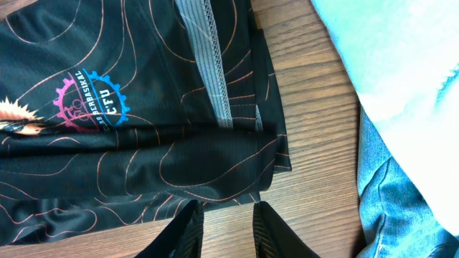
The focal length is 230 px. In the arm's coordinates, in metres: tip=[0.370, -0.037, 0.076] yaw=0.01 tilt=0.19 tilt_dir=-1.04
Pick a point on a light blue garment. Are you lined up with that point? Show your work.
Light blue garment: pixel (405, 233)
Where the gripper would land: (218, 128)
Offset right in the picture ≈ 0.158 m
Offset up in the picture ≈ -0.106 m
Picture right, in the arm's axes = (cos(yaw), sin(yaw)) = (cos(0.01), sin(0.01)) = (1.000, 0.010)
Picture up, in the arm's axes = (-sin(yaw), cos(yaw)) = (-0.010, 1.000)
Move = offset right · picture right + offset up · picture up = 0.158 · (1.000, 0.010) + (-0.106) · (-0.010, 1.000) = (0.159, -0.104) m
New position = tip + move = (0.370, -0.037) + (0.159, -0.104) = (0.529, -0.141) m
Length of the move = √(0.159² + (-0.104)²) = 0.190 m
Lined up (within 0.02 m)? 0.190 ≥ 0.02, so no
